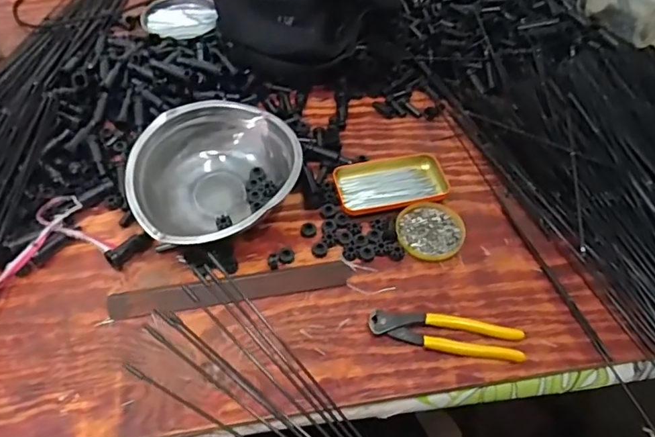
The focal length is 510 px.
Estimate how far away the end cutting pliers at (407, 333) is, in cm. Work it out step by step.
Opposite edges: (368, 326), (520, 351)
Real size parallel to the image plane ≈ 16.8 cm
Apparent size = sqrt((520 - 368)^2 + (351 - 326)^2) = 154 px
Distance from the camera = focal length * real size / apparent size = 510 * 16.8 / 154 = 55.6 cm
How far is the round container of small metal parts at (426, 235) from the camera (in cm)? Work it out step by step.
Opposite edges: (395, 230), (466, 230)
Real size parallel to the image plane ≈ 8.7 cm
Apparent size = 466 - 395 = 71 px
Distance from the camera = focal length * real size / apparent size = 510 * 8.7 / 71 = 62.5 cm
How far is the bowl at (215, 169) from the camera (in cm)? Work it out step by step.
Opposite edges: (125, 172), (301, 172)
Real size parallel to the image plane ≈ 21.2 cm
Apparent size = 301 - 125 = 176 px
Distance from the camera = focal length * real size / apparent size = 510 * 21.2 / 176 = 61.4 cm
